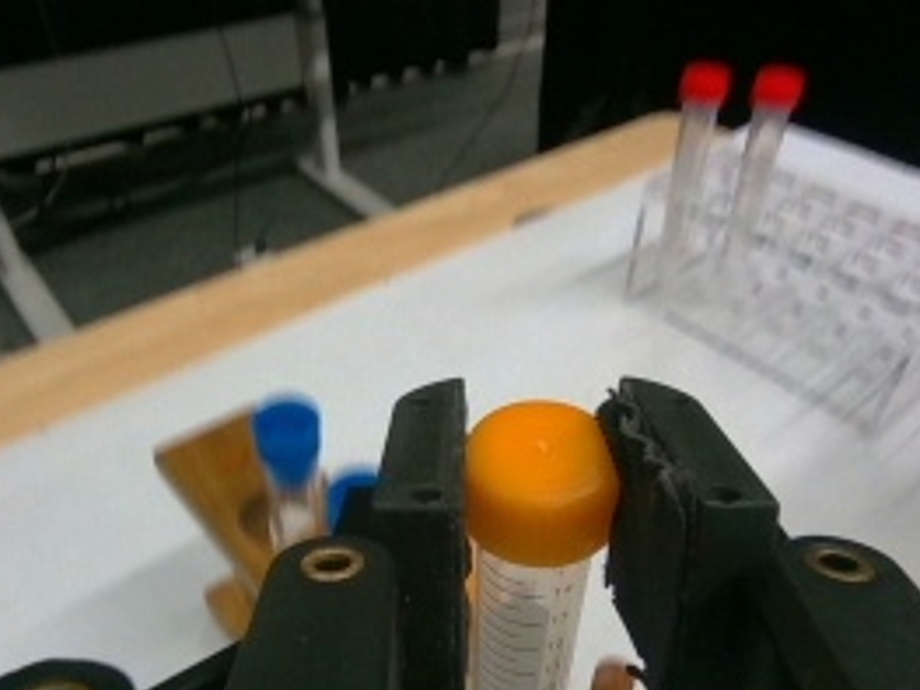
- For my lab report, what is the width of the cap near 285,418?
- 0.6 in.
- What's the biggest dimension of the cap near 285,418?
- 0.8 in.
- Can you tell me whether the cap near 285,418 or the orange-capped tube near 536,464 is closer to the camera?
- The orange-capped tube.
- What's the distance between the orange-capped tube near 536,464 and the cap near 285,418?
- 4.2 in.
